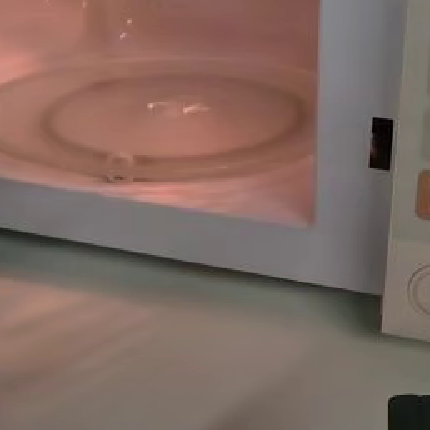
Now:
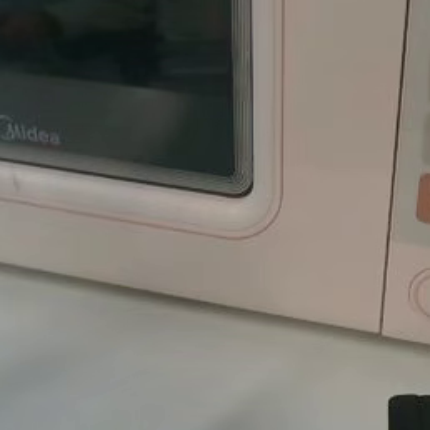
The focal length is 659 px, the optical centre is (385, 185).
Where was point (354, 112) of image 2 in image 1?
[352, 108]
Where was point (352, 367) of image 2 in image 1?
[351, 364]
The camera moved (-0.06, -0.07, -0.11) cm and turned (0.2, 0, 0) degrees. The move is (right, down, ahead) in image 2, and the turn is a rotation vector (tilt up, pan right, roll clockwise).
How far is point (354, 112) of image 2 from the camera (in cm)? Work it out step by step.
In image 1: (352, 108)
Lens distortion: small
Corrected for the turn = (352, 108) rotated by (-0.2, 0, 0) degrees = (352, 110)
Shift in x = 352 - 354 = -2 px, too small to triangulate
Estimated depth ≈ 26.8 cm
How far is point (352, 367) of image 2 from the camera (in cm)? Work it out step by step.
In image 1: (351, 364)
Lens distortion: small
Corrected for the turn = (351, 364) rotated by (-0.2, 0, 0) degrees = (351, 366)
Shift in x = 351 - 352 = -1 px, too small to triangulate
Estimated depth ≈ 31.0 cm
